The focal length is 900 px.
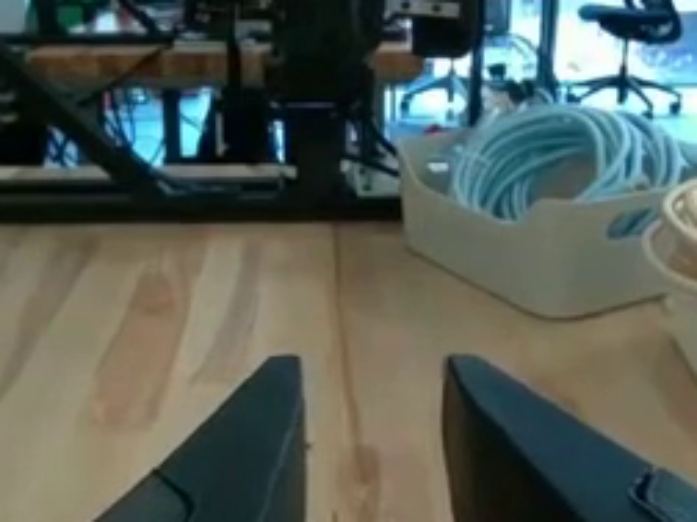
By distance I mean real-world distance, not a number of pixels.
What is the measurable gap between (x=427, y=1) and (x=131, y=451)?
13.51 inches

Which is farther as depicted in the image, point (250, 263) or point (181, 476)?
point (250, 263)

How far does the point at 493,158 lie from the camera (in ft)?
2.203

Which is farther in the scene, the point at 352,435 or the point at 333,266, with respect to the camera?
the point at 333,266

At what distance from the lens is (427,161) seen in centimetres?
70.2

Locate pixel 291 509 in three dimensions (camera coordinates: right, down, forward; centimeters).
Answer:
(-0.5, 2.2, 8.0)

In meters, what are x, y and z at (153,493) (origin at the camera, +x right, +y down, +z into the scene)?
(-0.015, 0.018, 0.070)

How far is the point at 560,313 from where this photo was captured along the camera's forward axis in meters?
0.572

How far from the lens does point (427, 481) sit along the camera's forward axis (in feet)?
1.348

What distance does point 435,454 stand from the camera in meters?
0.431

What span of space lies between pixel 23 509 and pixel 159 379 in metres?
0.126

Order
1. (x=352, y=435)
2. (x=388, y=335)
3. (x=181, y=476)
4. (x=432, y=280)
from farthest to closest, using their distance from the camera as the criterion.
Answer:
(x=432, y=280) → (x=388, y=335) → (x=352, y=435) → (x=181, y=476)

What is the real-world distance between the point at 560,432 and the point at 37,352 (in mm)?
487

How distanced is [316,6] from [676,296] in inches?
10.78

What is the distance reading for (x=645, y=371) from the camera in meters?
0.513

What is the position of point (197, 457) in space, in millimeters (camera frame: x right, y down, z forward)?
(-13, 17, 77)

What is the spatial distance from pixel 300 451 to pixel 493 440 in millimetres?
19

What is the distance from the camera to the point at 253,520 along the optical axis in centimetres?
6.6

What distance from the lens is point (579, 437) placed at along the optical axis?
0.084m

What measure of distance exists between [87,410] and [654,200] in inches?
14.19

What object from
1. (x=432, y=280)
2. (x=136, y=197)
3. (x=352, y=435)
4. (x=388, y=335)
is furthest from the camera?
(x=136, y=197)

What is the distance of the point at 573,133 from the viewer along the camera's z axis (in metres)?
0.647

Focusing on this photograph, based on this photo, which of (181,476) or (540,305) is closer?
(181,476)
